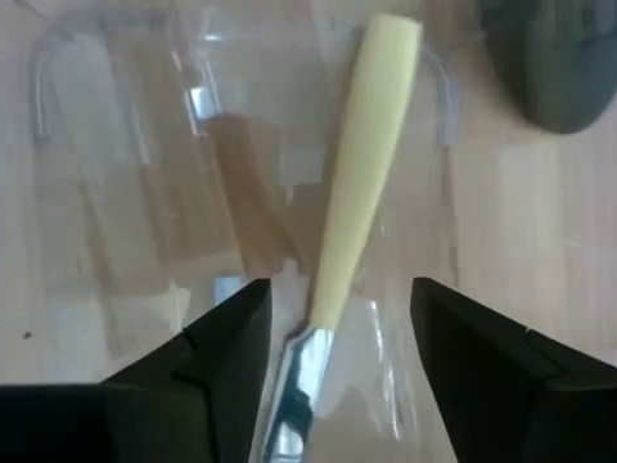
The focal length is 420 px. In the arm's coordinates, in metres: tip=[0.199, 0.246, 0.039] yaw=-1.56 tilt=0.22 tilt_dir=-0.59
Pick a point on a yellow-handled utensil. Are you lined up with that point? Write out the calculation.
Yellow-handled utensil: at (351, 193)
Going straight down, the gripper lands at: (326, 260)
Offset right in the image ~ 0.008 m
Offset up in the image ~ 0.024 m
Image right, in the arm's axes = (cos(yaw), sin(yaw)) = (cos(-1.56), sin(-1.56)) = (0.011, -1.000)
Image up, in the arm's axes = (-sin(yaw), cos(yaw)) = (1.000, 0.011)
Move = offset right * image right + offset up * image up = 0.008 * (0.011, -1.000) + 0.024 * (1.000, 0.011) = (0.024, -0.008) m
Goal = tip + move = (0.199, 0.246) + (0.024, -0.008) = (0.223, 0.238) m
Length of the move = sqrt(0.024**2 + (-0.008)**2) = 0.025 m
Lined up (within 0.02 m)? 0.025 >= 0.02, so no
